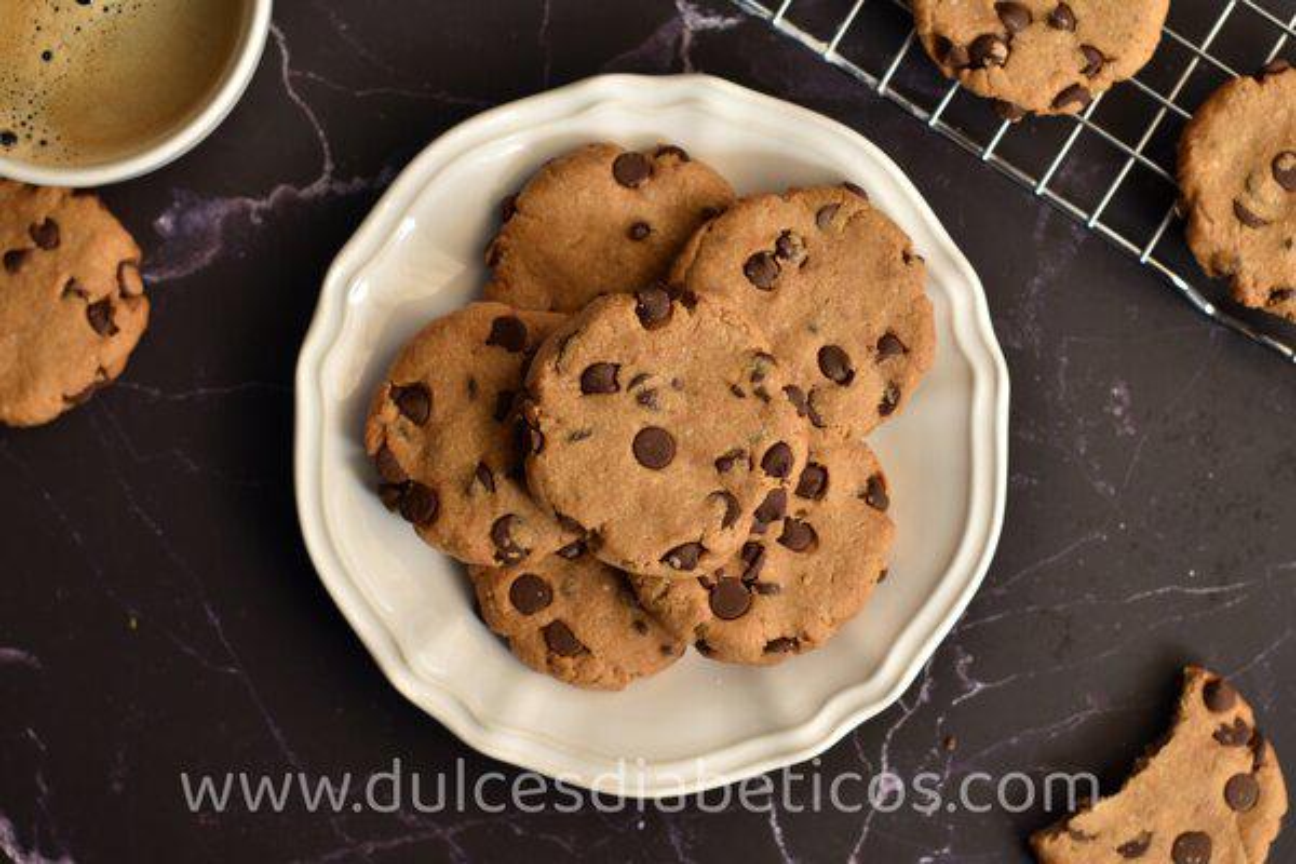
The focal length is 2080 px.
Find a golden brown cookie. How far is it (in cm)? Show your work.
Position in the image: (659, 428)
Endpoints: (616, 294), (705, 571)
Apparent size = √((705 − 616)² + (571 − 294)²) = 291 px
True size ≈ 7.1 cm
Distance = focal length × true size ÷ apparent size = 2080 × 7.1 ÷ 291 = 50.7 cm
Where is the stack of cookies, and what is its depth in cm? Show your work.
Position in the image: (659, 417)
Endpoints: (474, 582), (888, 219)
Apparent size = √((888 − 474)² + (582 − 219)²) = 551 px
True size ≈ 14.0 cm
Distance = focal length × true size ÷ apparent size = 2080 × 14.0 ÷ 551 = 52.8 cm
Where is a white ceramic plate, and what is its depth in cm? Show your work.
Position in the image: (698, 692)
Endpoints: (381, 206), (886, 705)
Apparent size = √((886 − 381)² + (705 − 206)²) = 710 px
True size ≈ 18.5 cm
Distance = focal length × true size ÷ apparent size = 2080 × 18.5 ÷ 710 = 54.2 cm
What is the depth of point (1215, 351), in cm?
58.0
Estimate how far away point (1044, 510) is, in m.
0.582
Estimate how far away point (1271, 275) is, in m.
0.561
